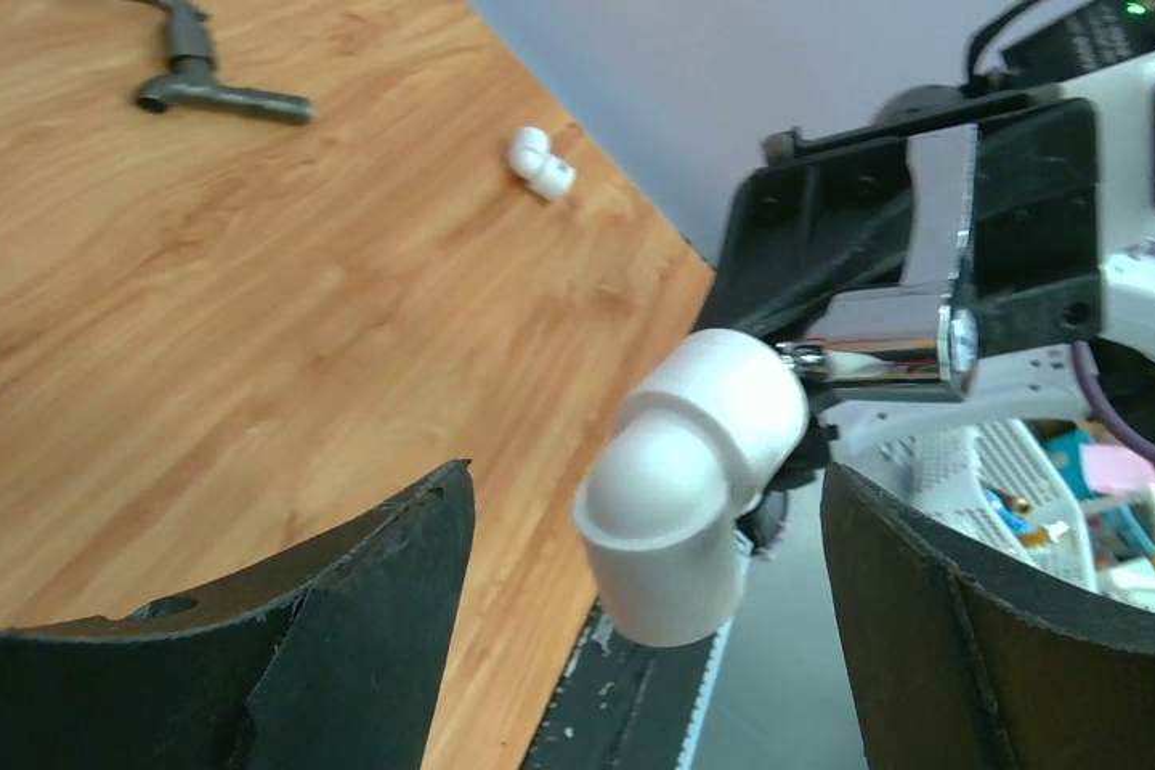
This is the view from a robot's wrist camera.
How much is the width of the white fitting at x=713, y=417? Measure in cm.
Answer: Around 3.4 cm
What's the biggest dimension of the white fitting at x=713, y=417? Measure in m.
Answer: Around 0.072 m
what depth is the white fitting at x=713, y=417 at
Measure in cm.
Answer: Around 14.3 cm
